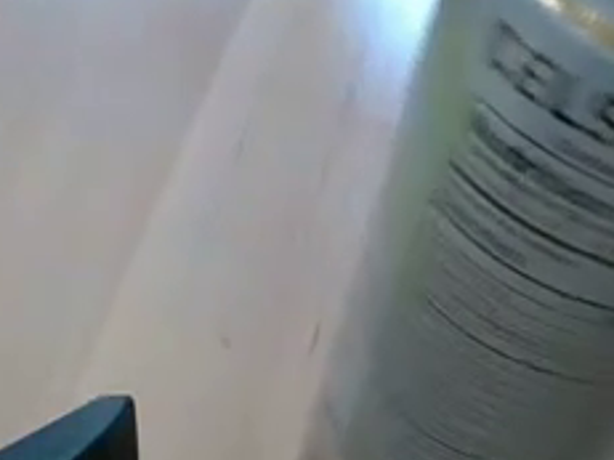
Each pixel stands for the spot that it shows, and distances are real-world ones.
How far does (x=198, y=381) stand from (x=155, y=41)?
0.148 meters

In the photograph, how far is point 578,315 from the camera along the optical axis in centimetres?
11.4

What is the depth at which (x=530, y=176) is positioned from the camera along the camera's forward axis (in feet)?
0.347

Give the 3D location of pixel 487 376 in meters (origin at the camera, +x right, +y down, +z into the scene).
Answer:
(0.027, 0.022, 0.128)

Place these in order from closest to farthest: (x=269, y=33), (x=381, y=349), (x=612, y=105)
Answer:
(x=612, y=105) < (x=381, y=349) < (x=269, y=33)

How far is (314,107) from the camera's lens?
1.013 ft

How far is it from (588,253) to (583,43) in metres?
0.027

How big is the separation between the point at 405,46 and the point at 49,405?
200 millimetres

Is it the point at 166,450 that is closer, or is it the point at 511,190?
the point at 511,190

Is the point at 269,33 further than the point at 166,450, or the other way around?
the point at 269,33

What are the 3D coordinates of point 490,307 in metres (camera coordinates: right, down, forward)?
(0.026, 0.011, 0.121)

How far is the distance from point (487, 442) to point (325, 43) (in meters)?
0.224

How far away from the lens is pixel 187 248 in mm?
255

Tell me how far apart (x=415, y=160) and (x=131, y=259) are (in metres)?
0.145

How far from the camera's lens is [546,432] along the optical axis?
5.26 inches

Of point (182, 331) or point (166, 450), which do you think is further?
point (182, 331)

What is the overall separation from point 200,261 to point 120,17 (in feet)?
0.405

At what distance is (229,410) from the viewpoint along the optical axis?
0.721ft

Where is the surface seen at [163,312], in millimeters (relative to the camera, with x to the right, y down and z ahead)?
(-40, 23, 238)

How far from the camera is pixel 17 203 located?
0.258 meters

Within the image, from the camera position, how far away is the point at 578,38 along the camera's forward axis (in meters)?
0.094

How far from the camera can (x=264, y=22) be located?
33.9 centimetres

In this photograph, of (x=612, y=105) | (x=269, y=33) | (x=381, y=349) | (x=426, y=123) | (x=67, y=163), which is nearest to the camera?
(x=612, y=105)
